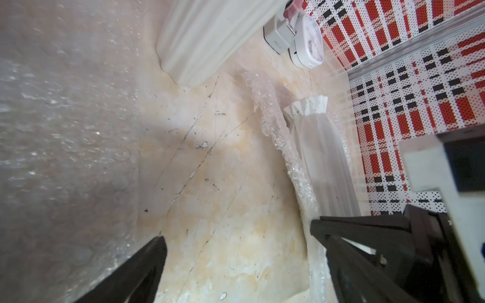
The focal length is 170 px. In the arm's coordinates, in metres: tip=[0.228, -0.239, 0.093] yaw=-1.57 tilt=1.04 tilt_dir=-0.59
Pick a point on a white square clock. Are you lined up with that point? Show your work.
White square clock: at (307, 44)
Spot straight below the gripper: (180, 233)
Error right in the picture ≈ 0.208 m
Error up in the picture ≈ 0.324 m
Picture right, in the arm's axes = (cos(yaw), sin(yaw)) = (cos(-1.57), sin(-1.57)) = (0.001, -1.000)
Picture up, in the arm's axes = (-sin(yaw), cos(yaw)) = (1.000, 0.001)
Move = error right × picture right + error up × picture up = 0.208 × (0.001, -1.000) + 0.324 × (1.000, 0.001) = (0.324, -0.208) m
Target = tip + move = (0.228, -0.239) + (0.324, -0.208) = (0.552, -0.447) m
Length of the move = √(0.324² + (-0.208)²) = 0.385 m
Lined up (within 0.02 m)? 0.385 ≥ 0.02, so no
